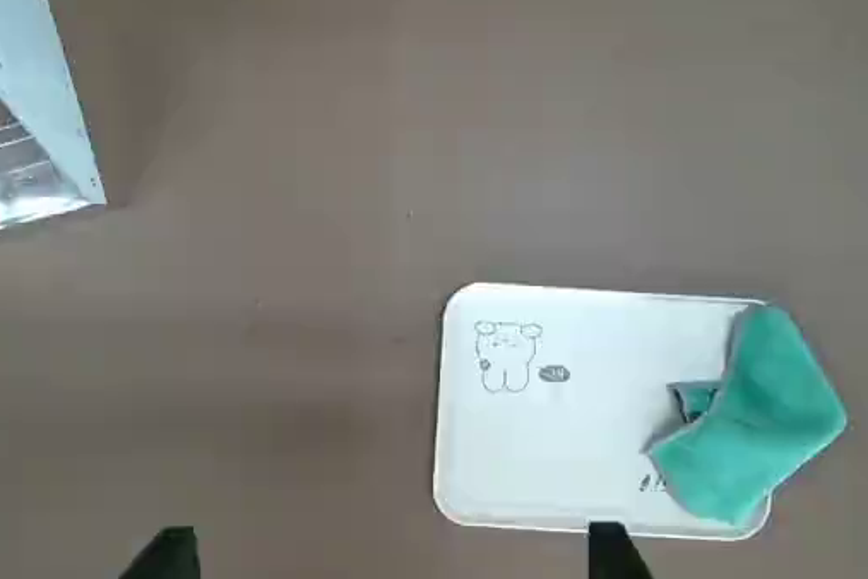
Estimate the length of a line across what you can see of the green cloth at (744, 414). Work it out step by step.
Actual size: about 17.1 cm
Endpoints: (666, 486), (812, 354)
Size in pixels = sqrt((812 - 666)^2 + (486 - 354)^2) = 197 px
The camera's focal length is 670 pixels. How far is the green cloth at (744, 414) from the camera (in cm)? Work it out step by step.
Distance from the camera = focal length * actual size / size in pixels = 670 * 17.1 / 197 = 58.2 cm
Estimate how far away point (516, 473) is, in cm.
60.4
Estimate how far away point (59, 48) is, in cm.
57.5
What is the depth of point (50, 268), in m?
0.593
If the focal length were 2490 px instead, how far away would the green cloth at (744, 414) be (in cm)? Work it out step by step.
Distance from the camera = focal length * actual size / size in pixels = 2490 * 17.1 / 197 = 216.1 cm
